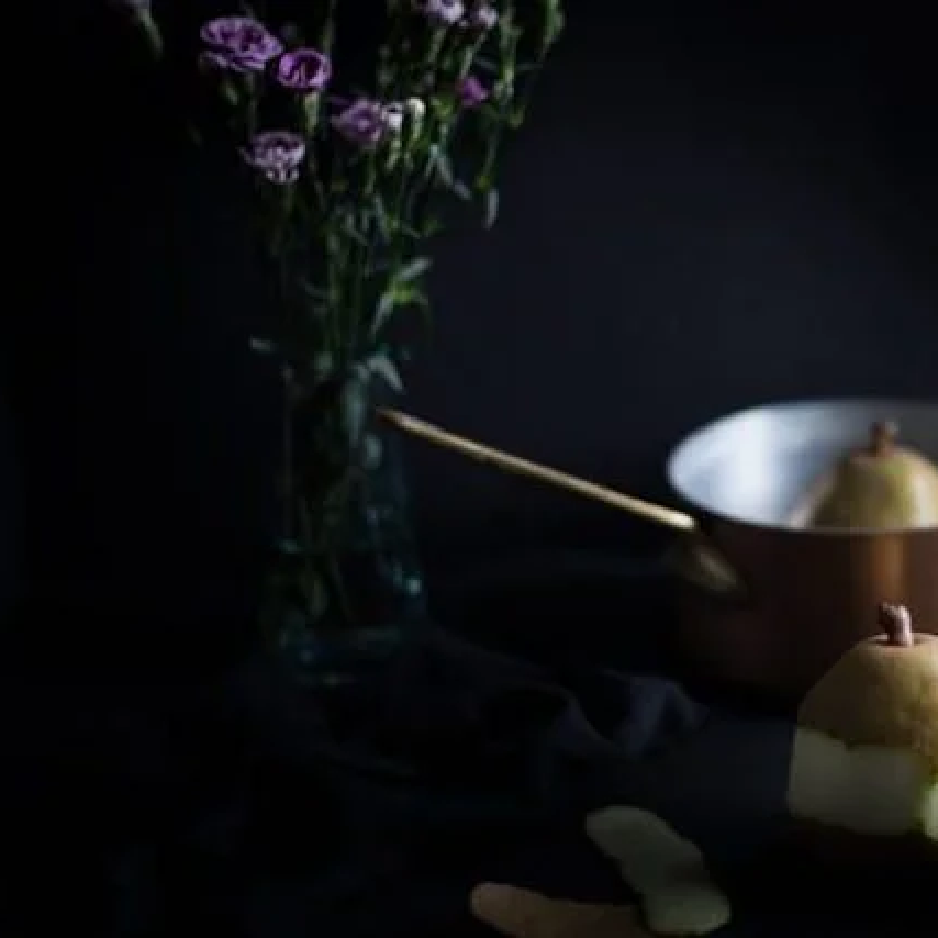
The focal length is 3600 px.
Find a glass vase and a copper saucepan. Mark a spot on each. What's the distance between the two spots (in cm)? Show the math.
Glass vase: pixel (341, 532), depth ≈ 139.7 cm
Copper saucepan: pixel (838, 576), depth ≈ 135.4 cm
Offset in the image plane ≈ 19.2 cm
Depth offset = 139.7 - 135.4 = 4.3 cm
Straight-line distance = √(offset in the image plane² + depth offset²) = √(19.2² + 4.3²) = 19.7 cm
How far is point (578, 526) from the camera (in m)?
1.539
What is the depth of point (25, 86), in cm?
142.0
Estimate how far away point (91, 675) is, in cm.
143.9
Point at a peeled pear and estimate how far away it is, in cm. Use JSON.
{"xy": [910, 750], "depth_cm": 122.8}
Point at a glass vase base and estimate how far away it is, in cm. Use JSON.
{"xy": [348, 653], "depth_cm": 141.8}
